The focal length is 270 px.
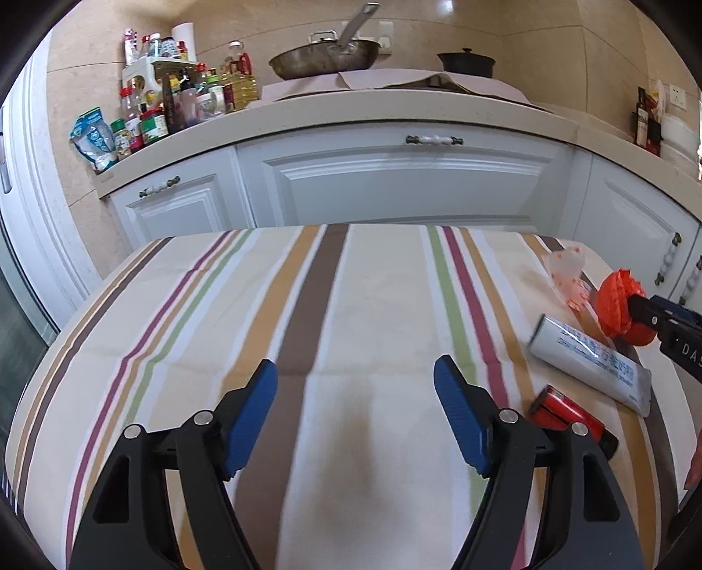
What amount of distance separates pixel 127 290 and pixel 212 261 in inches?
5.80

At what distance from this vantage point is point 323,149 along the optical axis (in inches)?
18.17

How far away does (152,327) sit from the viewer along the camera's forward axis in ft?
0.709

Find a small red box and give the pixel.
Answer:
(566, 415)

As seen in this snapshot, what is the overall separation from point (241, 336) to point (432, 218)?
49.9 centimetres

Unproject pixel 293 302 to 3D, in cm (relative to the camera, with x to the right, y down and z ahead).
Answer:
(-5.3, 0.6, 22.9)

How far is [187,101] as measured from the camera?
0.412 meters

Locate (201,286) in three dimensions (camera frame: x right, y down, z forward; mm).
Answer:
(-168, -9, 261)

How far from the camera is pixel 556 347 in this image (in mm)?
139

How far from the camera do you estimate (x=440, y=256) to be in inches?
10.48

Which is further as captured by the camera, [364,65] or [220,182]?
[364,65]

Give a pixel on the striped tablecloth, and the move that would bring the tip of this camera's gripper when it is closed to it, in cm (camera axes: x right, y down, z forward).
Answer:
(211,307), offset (-13.8, -2.3, 10.2)

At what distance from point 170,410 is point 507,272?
1.045 feet

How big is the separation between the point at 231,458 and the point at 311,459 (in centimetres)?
7.7

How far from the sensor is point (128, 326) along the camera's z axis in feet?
0.718

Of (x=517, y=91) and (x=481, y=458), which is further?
(x=517, y=91)

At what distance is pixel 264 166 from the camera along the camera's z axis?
1.550 ft

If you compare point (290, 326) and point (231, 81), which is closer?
point (290, 326)

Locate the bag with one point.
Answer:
(617,298)

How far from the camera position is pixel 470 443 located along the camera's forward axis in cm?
7.3

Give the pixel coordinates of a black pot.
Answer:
(467, 62)

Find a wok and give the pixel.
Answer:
(325,62)
